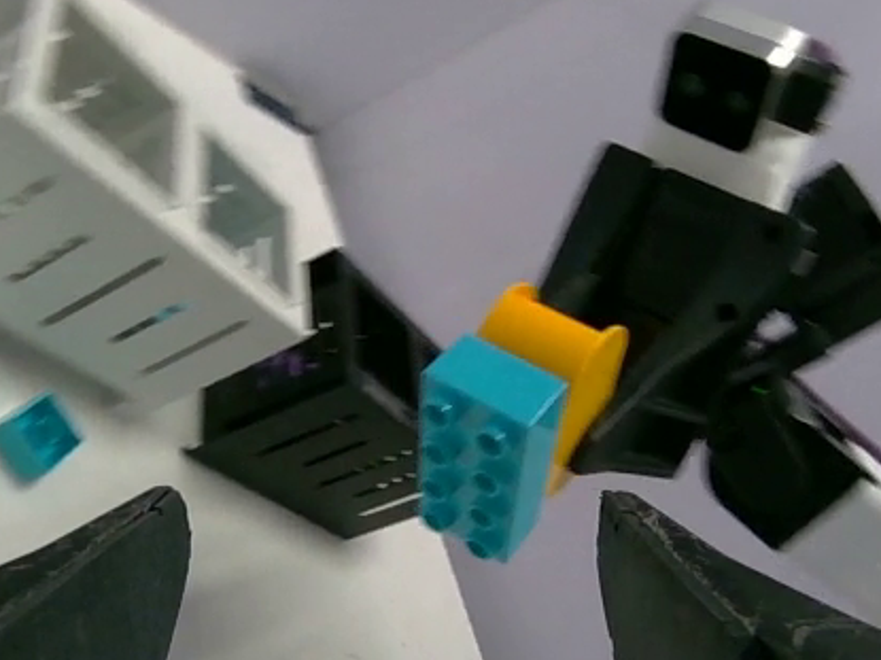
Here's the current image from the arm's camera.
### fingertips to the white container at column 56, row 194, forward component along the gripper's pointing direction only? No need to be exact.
About 8 inches along the axis.

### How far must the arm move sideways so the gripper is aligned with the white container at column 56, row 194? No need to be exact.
From here, 6 inches to the left.

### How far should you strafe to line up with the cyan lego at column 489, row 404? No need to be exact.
My estimate is 1 inch to the right.

